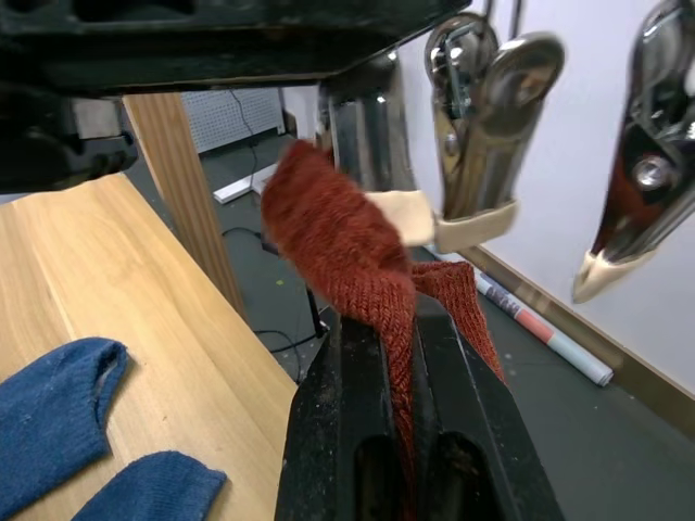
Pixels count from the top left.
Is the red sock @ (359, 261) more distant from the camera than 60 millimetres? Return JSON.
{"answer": true}
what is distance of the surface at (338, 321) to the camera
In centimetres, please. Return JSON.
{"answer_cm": 7.1}
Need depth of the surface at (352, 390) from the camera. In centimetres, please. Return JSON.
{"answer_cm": 6.1}
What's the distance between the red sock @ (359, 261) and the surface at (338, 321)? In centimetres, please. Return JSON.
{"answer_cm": 1.2}
